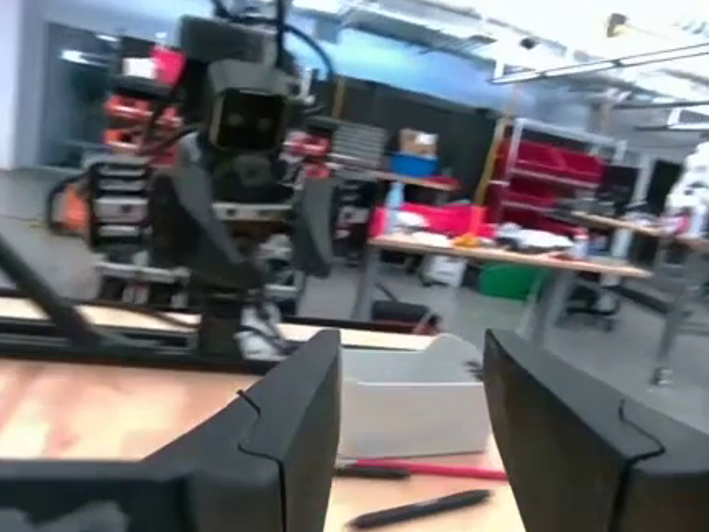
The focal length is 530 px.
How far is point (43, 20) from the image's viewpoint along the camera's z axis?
4637mm

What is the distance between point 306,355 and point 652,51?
18.520ft

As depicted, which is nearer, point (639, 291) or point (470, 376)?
point (470, 376)

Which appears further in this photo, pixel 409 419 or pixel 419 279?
pixel 419 279

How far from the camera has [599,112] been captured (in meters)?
5.385

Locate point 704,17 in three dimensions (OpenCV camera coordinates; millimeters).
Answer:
(2859, -2029, 4230)

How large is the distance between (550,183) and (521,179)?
0.845 feet

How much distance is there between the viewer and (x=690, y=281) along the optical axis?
3.285m

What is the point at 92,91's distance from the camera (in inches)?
190.44

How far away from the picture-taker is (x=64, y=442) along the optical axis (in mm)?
444

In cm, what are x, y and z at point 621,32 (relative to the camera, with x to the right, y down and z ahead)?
(233.7, -205.0, 456.5)

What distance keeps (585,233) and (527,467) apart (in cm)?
303.3

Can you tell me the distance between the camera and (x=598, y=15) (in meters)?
4.421

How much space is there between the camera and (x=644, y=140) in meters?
5.358

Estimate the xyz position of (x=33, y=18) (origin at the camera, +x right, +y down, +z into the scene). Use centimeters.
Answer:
(-281.7, -216.8, 461.3)

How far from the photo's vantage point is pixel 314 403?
0.074 meters

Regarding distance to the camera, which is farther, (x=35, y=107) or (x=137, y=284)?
(x=35, y=107)

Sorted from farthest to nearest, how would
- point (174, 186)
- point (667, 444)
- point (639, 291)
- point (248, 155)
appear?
point (639, 291)
point (248, 155)
point (174, 186)
point (667, 444)

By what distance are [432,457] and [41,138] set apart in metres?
5.334

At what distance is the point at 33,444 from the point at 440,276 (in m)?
4.447

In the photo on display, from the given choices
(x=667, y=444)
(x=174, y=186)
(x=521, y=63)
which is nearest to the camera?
(x=667, y=444)

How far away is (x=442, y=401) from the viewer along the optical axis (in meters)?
0.504

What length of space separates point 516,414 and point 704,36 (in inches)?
221.77
